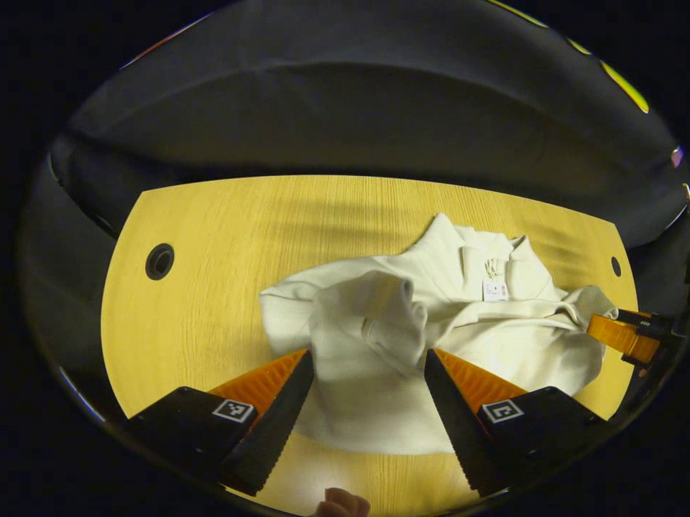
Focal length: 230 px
Is the point at x=479, y=390 less than 0.05 meters out from the lens? Answer: nope
From where this photo was taken, how far away is the point at x=213, y=398? Reply in plain English. Answer: Depth: 0.070 meters.
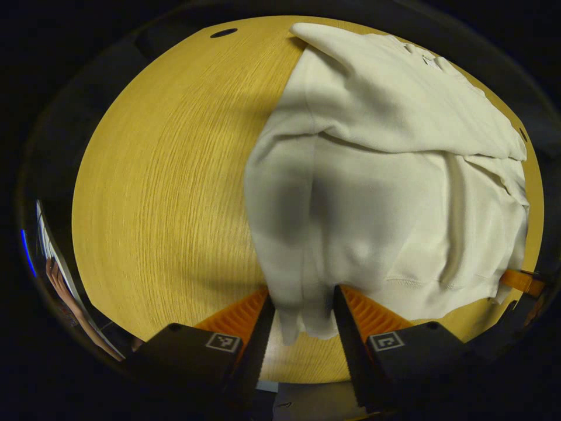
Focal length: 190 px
Is the point at x=200, y=276 less than 0.4 meters out from the lens? Answer: yep
From where this photo was taken, how far away is the point at x=211, y=182? Reply in plain English. Answer: Depth: 0.144 meters.
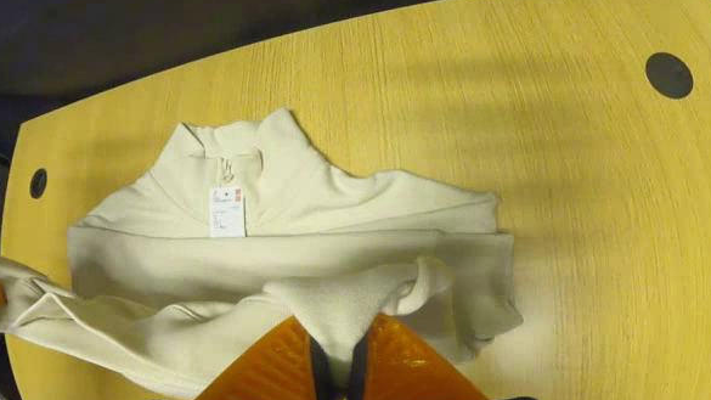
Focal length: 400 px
Is the point at x=394, y=179 less than 0.65 meters out from the lens? Answer: yep
From where this photo was taken, how far away is the point at x=216, y=94? Reply in plain English. Answer: Depth: 0.435 meters.
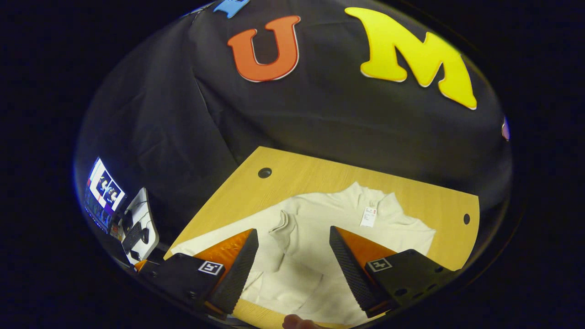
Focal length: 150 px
Is the point at x=417, y=172 less than 0.2 meters out from the lens? Answer: nope
From where this photo was taken, how far away is the point at x=178, y=108? Reply in plain English. Answer: Depth: 0.499 meters.
